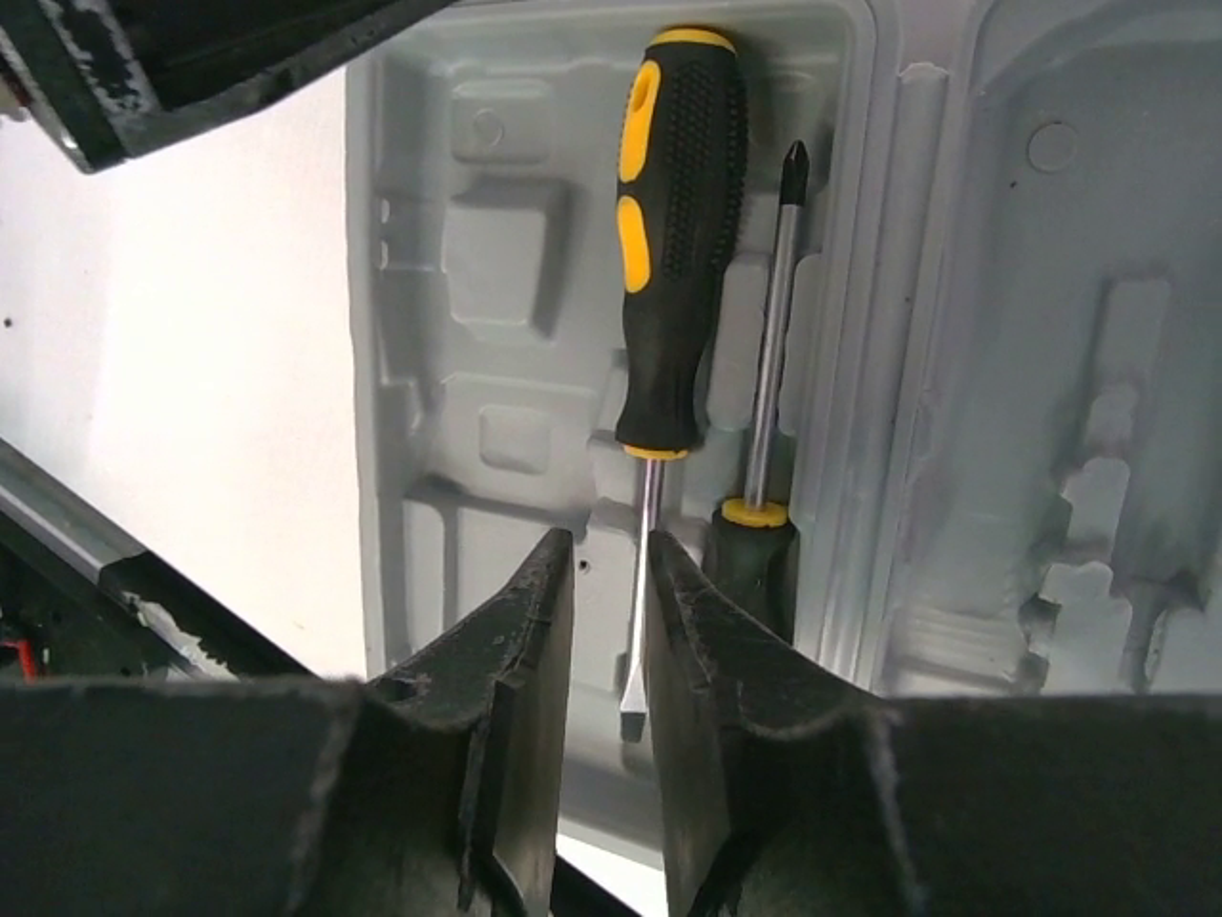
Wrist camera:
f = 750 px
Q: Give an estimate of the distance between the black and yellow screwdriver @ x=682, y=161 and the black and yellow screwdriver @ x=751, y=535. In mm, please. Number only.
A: 77
